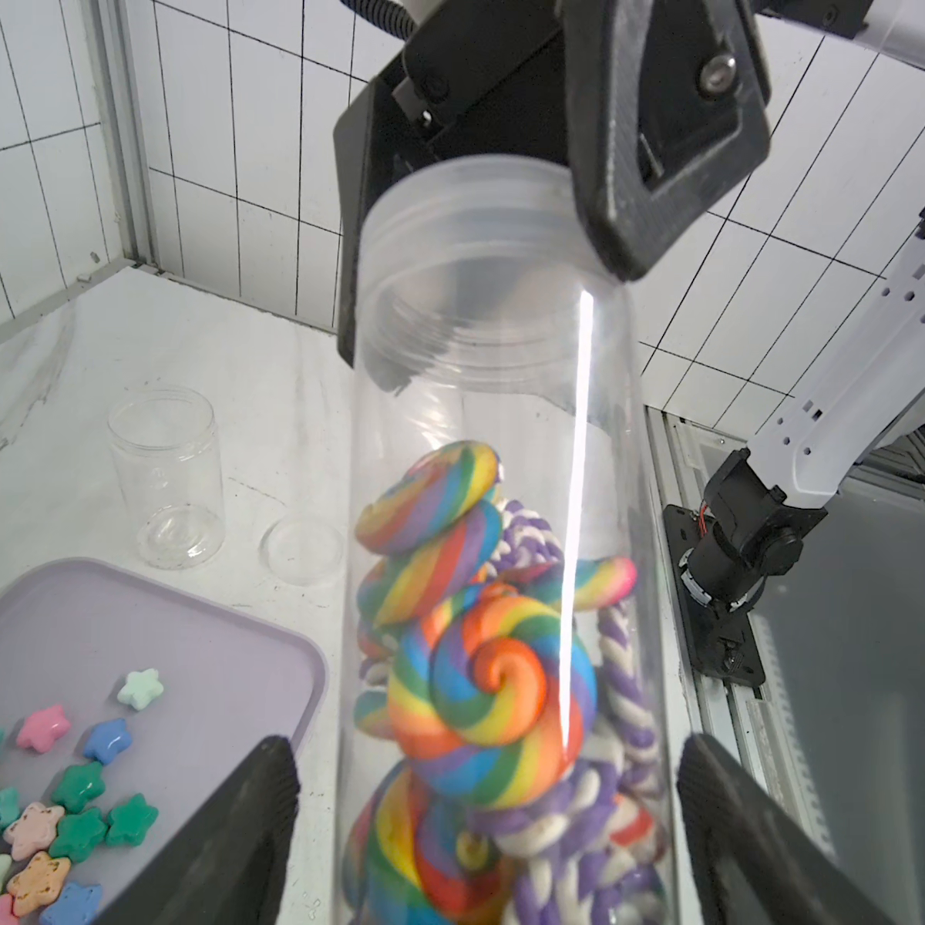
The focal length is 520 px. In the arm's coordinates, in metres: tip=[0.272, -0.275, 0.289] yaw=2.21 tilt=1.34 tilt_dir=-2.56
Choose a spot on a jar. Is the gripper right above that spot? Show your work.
Jar: pixel (479, 502)
Where the gripper would land: (478, 759)
Error right in the image ≈ -0.011 m
Error up in the image ≈ 0.014 m
Image right, in the arm's axes = (cos(yaw), sin(yaw)) = (cos(2.21), sin(2.21)) = (-0.597, 0.803)
Image up, in the arm's axes = (-sin(yaw), cos(yaw)) = (-0.803, -0.597)
Move = error right × image right + error up × image up = -0.011 × (-0.597, 0.803) + 0.014 × (-0.803, -0.597) = (-0.005, -0.017) m
New position = tip + move = (0.272, -0.275) + (-0.005, -0.017) = (0.267, -0.292) m
Length of the move = √((-0.005)² + (-0.017)²) = 0.018 m
Lined up (within 0.02 m)? 0.018 < 0.02, so yes
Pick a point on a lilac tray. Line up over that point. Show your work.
Lilac tray: pixel (84, 624)
Where the gripper would land: (478, 759)
Error right in the image ≈ -0.206 m
Error up in the image ≈ 0.159 m
Image right, in the arm's axes = (cos(yaw), sin(yaw)) = (cos(2.21), sin(2.21)) = (-0.597, 0.803)
Image up, in the arm's axes = (-sin(yaw), cos(yaw)) = (-0.803, -0.597)
Move = error right × image right + error up × image up = -0.206 × (-0.597, 0.803) + 0.159 × (-0.803, -0.597) = (-0.005, -0.260) m
New position = tip + move = (0.272, -0.275) + (-0.005, -0.260) = (0.267, -0.535) m
Length of the move = √((-0.005)² + (-0.260)²) = 0.260 m
Already lined up (within 0.02 m)? 0.260 ≥ 0.02, so no
